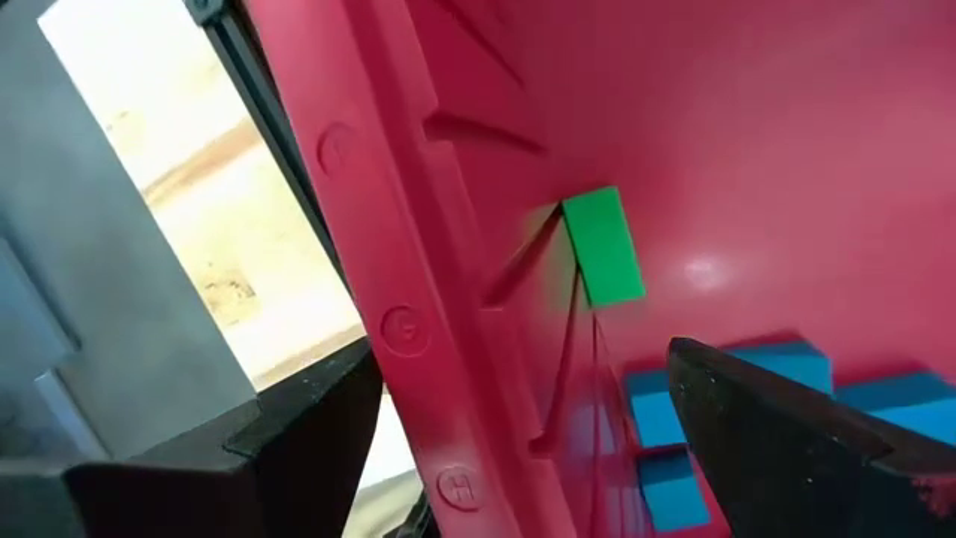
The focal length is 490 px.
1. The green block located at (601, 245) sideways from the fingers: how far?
Something like 0.054 m right.
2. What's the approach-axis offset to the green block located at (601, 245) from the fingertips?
The green block located at (601, 245) is 0.155 m ahead.
